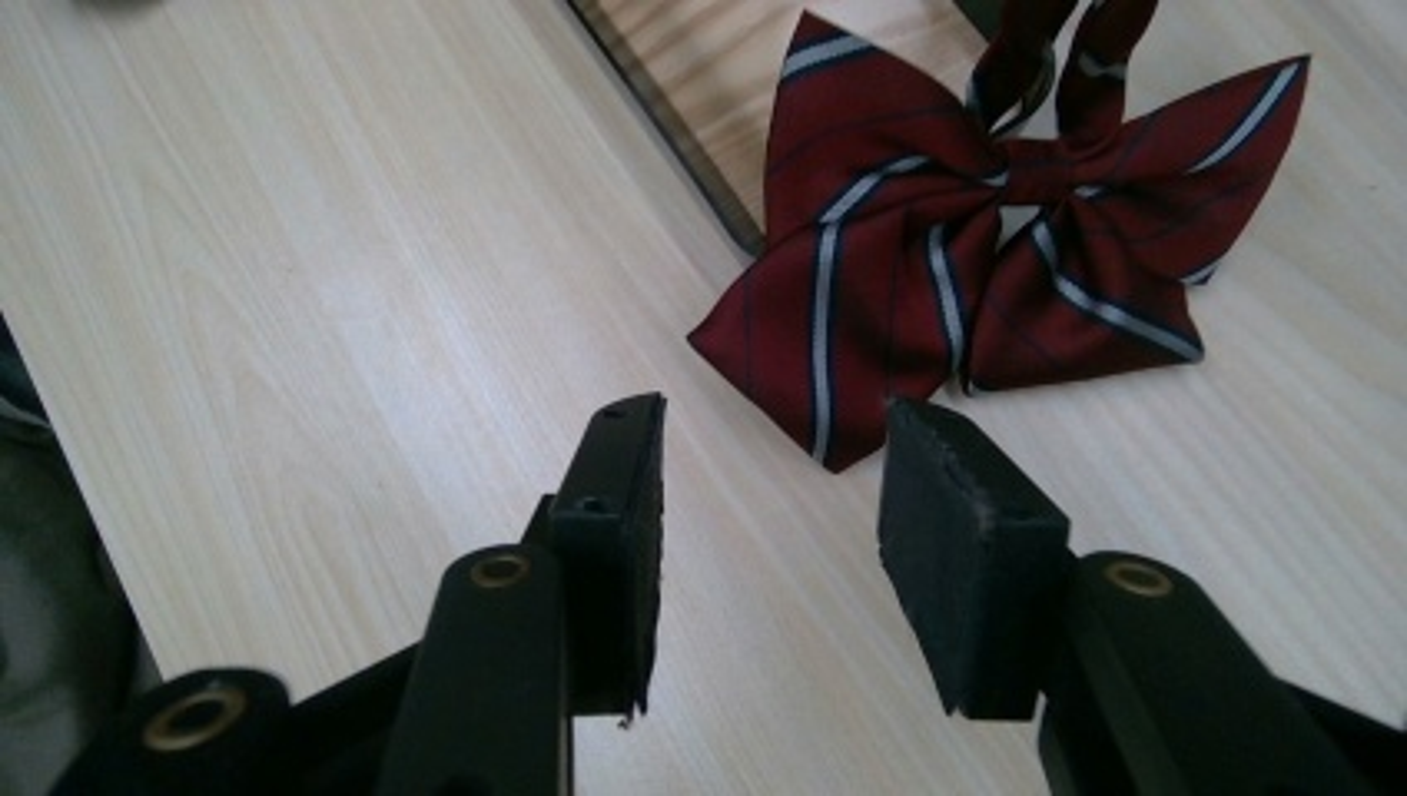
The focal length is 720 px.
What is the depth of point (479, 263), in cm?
23.5
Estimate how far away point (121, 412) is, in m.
0.25
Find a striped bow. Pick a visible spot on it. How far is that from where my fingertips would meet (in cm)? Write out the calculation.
Where the fingertips would meet: pixel (759, 439), depth ≈ 11.2 cm
Striped bow: pixel (997, 263), depth ≈ 19.0 cm
Ahead = object depth − fingertip depth = 19.0 − 11.2 = 7.8 cm
Right of the fingertips ≈ 6.9 cm
Down from the fingertips ≈ -4.2 cm
Distance = √(ahead² + right² + down²) = √(7.8² + 6.9² + (-4.2)²) = 11.2 cm
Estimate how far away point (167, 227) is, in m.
0.25
